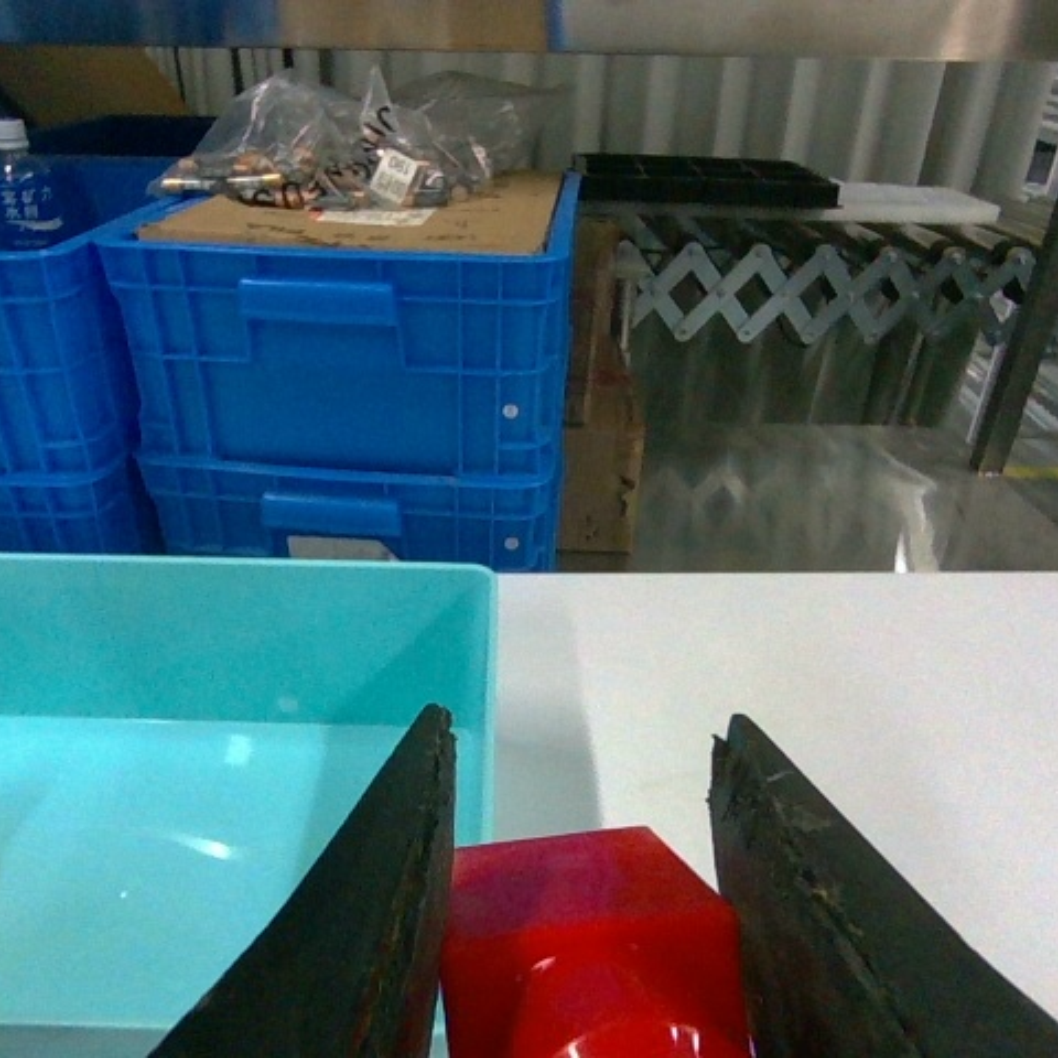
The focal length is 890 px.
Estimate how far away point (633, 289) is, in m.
1.448
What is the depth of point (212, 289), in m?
0.592
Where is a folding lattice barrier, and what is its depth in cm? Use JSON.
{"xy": [807, 274], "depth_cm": 145.4}
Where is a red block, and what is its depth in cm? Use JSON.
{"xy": [591, 946], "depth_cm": 8.3}
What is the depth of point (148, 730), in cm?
46.9
